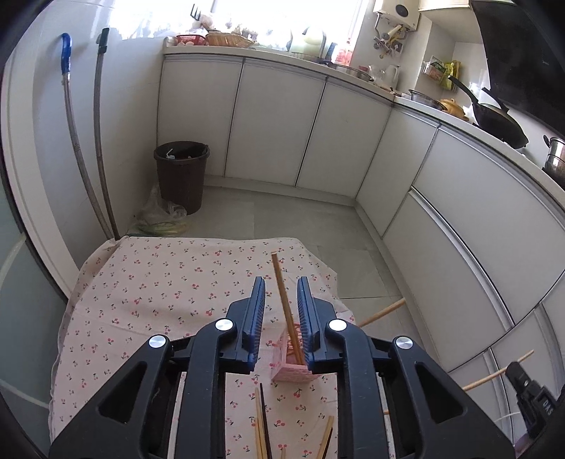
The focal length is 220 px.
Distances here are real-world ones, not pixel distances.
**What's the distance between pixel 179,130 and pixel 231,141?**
28.0 centimeters

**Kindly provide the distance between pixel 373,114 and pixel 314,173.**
47.9 centimeters

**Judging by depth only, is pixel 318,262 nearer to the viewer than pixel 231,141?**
yes

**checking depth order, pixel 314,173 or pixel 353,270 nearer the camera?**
pixel 353,270

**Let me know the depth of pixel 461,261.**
55.1 centimeters

